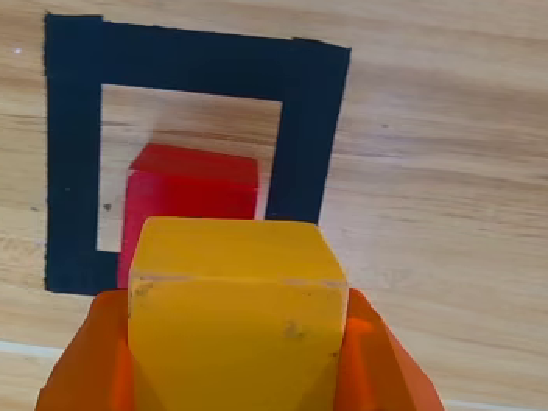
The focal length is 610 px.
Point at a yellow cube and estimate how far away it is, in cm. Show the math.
Location: (238, 302)
Opposite edges: (128, 334), (340, 340)
Span in pixels = sqrt((340 - 128)^2 + (340 - 334)^2) = 212 px
Physical span: about 4.3 cm
Distance = focal length * physical span / span in pixels = 610 * 4.3 / 212 = 12.4 cm
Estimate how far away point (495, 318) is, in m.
0.234
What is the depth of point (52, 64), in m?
0.209
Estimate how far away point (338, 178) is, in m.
0.217
